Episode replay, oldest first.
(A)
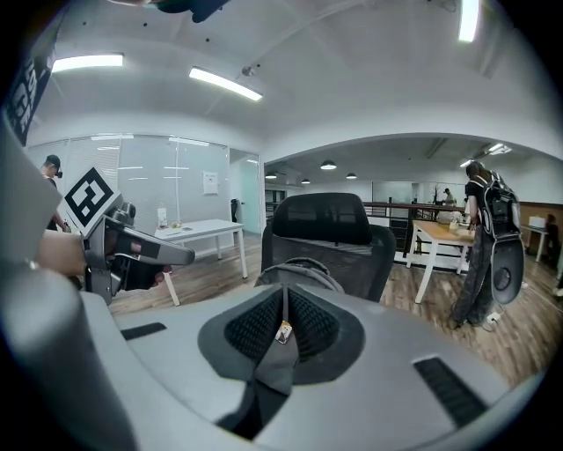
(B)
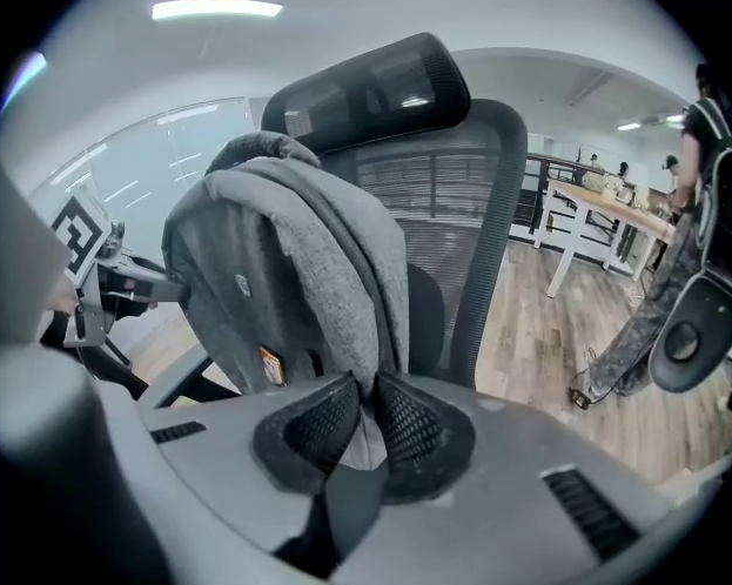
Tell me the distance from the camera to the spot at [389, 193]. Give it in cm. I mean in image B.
The depth of the spot at [389, 193] is 26 centimetres.
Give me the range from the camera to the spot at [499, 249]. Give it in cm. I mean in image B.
The picture puts the spot at [499, 249] at a depth of 21 centimetres.
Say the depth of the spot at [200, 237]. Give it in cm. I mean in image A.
The depth at the spot at [200, 237] is 127 centimetres.
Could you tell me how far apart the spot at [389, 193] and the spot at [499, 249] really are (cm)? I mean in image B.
Measured point to point, the spot at [389, 193] and the spot at [499, 249] are 19 centimetres apart.
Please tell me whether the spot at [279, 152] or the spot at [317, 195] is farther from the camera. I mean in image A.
Looking at the spot at [279, 152] and the spot at [317, 195], the one further back is the spot at [279, 152].
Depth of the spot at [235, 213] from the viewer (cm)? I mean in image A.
Looking through the camera, the spot at [235, 213] is about 408 centimetres away.
